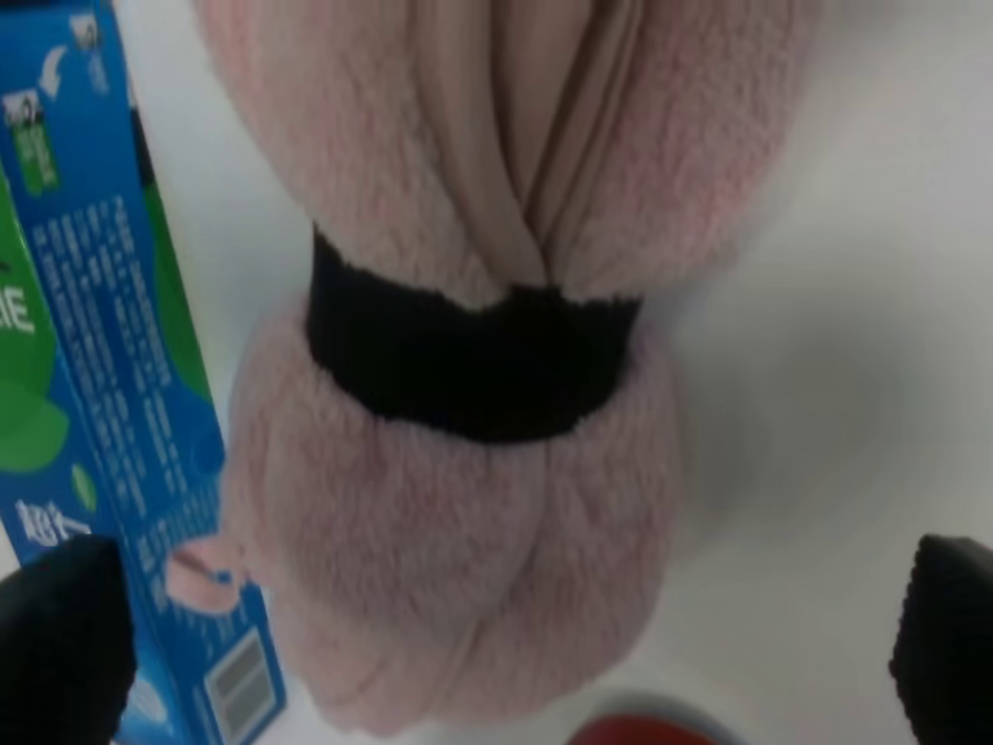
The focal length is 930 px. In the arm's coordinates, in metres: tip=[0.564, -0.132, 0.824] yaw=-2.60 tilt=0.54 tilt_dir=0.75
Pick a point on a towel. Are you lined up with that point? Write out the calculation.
Towel: at (467, 526)
Spot straight below the gripper: (752, 333)
Offset right in the image ≈ -0.025 m
Offset up in the image ≈ -0.010 m
Image right, in the arm's axes = (cos(yaw), sin(yaw)) = (cos(-2.60), sin(-2.60)) = (-0.857, -0.516)
Image up, in the arm's axes = (-sin(yaw), cos(yaw)) = (0.516, -0.857)
Move = offset right · image right + offset up · image up = -0.025 · (-0.857, -0.516) + (-0.010) · (0.516, -0.857) = (0.016, 0.021) m
Goal = tip + move = (0.564, -0.132) + (0.016, 0.021) = (0.580, -0.111) m
Length of the move = √(0.016² + 0.021²) = 0.026 m
Lined up (within 0.02 m)? 0.026 ≥ 0.02, so no
